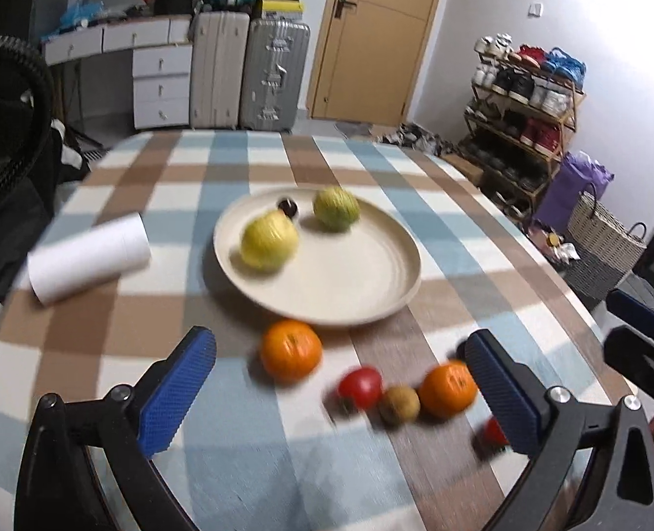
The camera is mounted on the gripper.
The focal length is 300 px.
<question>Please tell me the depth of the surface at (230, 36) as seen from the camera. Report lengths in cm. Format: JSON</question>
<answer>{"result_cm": 119.0}</answer>
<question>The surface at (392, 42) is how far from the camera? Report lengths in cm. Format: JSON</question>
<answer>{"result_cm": 186.4}</answer>
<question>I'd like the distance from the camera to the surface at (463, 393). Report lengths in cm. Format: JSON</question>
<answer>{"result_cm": 17.6}</answer>
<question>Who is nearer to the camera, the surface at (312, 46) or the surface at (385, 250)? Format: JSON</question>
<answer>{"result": "surface at (385, 250)"}</answer>
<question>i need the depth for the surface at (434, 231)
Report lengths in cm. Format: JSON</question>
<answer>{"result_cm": 38.1}</answer>
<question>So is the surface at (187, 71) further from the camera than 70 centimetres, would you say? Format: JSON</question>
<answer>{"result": true}</answer>
